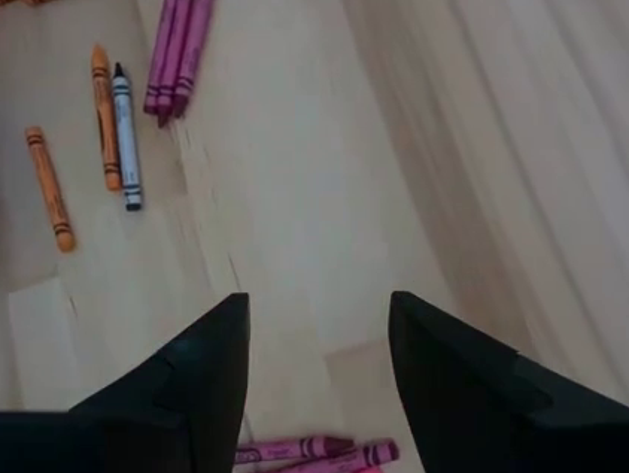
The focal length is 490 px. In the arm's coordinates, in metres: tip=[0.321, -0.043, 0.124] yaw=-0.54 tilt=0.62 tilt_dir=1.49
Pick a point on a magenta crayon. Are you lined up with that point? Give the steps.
Magenta crayon: pixel (362, 458)
Where the gripper would land, going straight down: (380, 314)
Gap right in the picture ≈ -0.010 m
Gap up in the picture ≈ -0.064 m
Picture right, in the arm's axes = (cos(yaw), sin(yaw)) = (cos(-0.54), sin(-0.54)) = (0.858, -0.514)
Picture up, in the arm's axes = (-sin(yaw), cos(yaw)) = (0.514, 0.858)
Move = gap right × picture right + gap up × picture up = -0.010 × (0.858, -0.514) + (-0.064) × (0.514, 0.858) = (-0.041, -0.050) m
New position = tip + move = (0.321, -0.043) + (-0.041, -0.050) = (0.280, -0.093) m
Length of the move = √((-0.041)² + (-0.050)²) = 0.065 m
Lined up (within 0.02 m)? 0.065 ≥ 0.02, so no
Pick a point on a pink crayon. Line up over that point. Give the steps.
Pink crayon: pixel (203, 5)
Where the gripper would land, going straight down: (380, 314)
Gap right in the picture ≈ -0.090 m
Gap up in the picture ≈ 0.171 m
Picture right, in the arm's axes = (cos(yaw), sin(yaw)) = (cos(-0.54), sin(-0.54)) = (0.858, -0.514)
Picture up, in the arm's axes = (-sin(yaw), cos(yaw)) = (0.514, 0.858)
Move = gap right × picture right + gap up × picture up = -0.090 × (0.858, -0.514) + 0.171 × (0.514, 0.858) = (0.011, 0.193) m
New position = tip + move = (0.321, -0.043) + (0.011, 0.193) = (0.332, 0.150) m
Length of the move = √(0.011² + 0.193²) = 0.193 m
Already lined up (within 0.02 m)? 0.193 ≥ 0.02, so no
